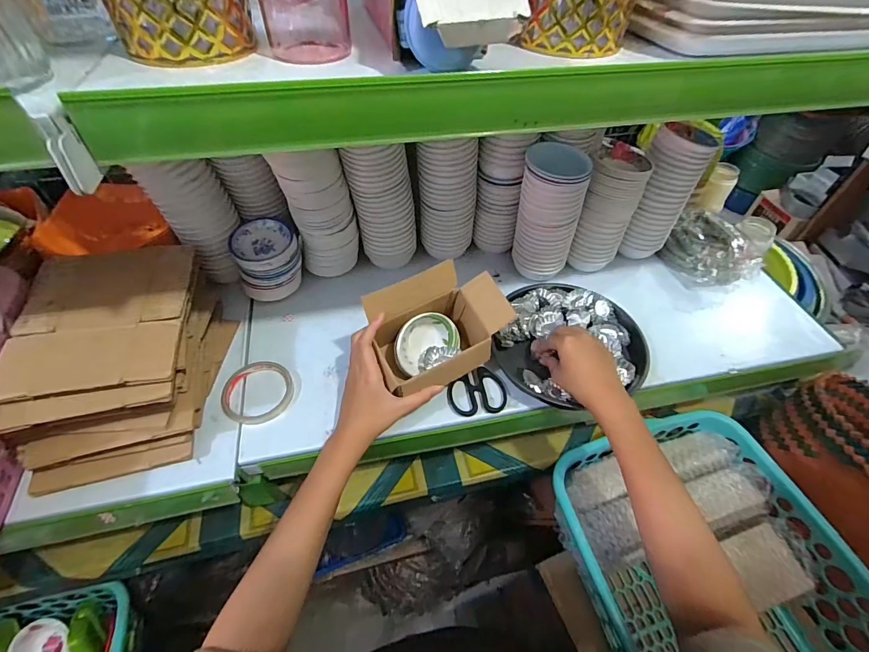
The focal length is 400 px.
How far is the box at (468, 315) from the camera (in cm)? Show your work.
Opposite edges: (376, 354), (506, 298)
True size ≈ 18.5 cm
Size in the image = √((506 - 376)² + (354 - 298)²) = 142 px
Depth = focal length × true size / size in the image = 400 × 18.5 / 142 = 52.1 cm
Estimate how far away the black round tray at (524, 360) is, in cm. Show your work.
Opposite edges: (492, 352), (650, 353)
True size ≈ 22.6 cm
Size in the image = √((650 - 492)² + (353 - 352)²) = 158 px
Depth = focal length × true size / size in the image = 400 × 22.6 / 158 = 57.2 cm
